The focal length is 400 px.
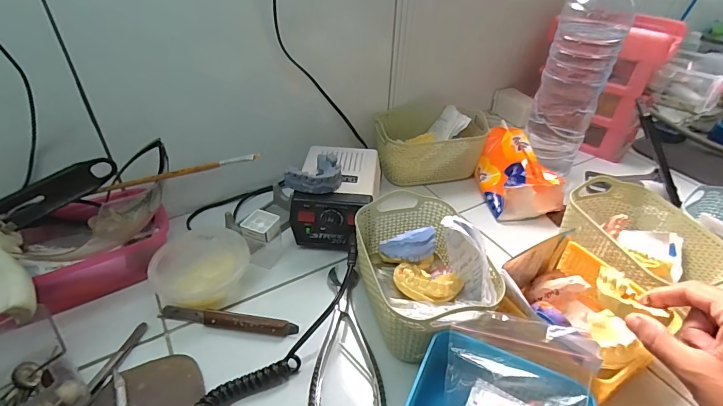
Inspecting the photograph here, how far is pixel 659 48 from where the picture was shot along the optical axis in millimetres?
589

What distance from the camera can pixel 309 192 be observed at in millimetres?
465

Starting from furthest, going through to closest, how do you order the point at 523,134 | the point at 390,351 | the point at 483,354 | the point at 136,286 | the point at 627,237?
the point at 523,134
the point at 627,237
the point at 136,286
the point at 390,351
the point at 483,354

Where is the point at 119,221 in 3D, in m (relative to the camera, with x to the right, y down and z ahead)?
(-0.259, 0.020, 0.425)

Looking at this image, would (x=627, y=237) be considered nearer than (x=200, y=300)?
No

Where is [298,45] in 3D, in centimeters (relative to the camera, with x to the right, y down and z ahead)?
(-14.4, -36.2, 91.0)

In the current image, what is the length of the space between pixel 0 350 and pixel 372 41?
0.893m

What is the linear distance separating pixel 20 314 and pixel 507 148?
0.603 m

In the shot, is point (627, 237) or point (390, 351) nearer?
point (390, 351)

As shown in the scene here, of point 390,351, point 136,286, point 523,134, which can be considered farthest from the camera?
point 523,134

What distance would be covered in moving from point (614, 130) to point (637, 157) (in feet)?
0.318

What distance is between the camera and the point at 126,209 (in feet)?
1.530

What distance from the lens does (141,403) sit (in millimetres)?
351

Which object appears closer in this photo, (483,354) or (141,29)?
(483,354)

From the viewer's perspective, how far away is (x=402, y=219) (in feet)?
1.584

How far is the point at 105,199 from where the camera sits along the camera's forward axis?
17.34 inches

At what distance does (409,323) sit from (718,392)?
0.660 feet

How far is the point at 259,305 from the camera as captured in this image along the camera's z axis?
1.525ft

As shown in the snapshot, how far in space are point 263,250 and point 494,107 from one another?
541 millimetres

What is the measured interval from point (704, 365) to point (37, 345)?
0.563m

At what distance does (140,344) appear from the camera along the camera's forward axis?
397 mm

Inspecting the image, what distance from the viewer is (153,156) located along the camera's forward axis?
458mm

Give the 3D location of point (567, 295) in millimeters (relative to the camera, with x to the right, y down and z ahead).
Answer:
(203, 92, 391)
